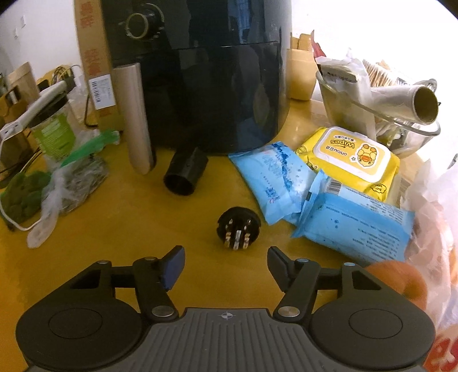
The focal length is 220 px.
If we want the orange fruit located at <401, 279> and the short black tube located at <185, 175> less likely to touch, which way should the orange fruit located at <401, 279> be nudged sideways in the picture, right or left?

Right

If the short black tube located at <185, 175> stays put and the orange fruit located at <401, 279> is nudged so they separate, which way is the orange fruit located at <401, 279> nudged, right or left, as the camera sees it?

Right

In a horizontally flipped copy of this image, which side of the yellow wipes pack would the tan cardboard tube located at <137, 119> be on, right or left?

Right

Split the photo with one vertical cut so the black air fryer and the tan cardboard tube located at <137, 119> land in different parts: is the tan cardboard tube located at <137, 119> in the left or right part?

Left

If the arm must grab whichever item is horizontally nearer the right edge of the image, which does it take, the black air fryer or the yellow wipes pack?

The yellow wipes pack

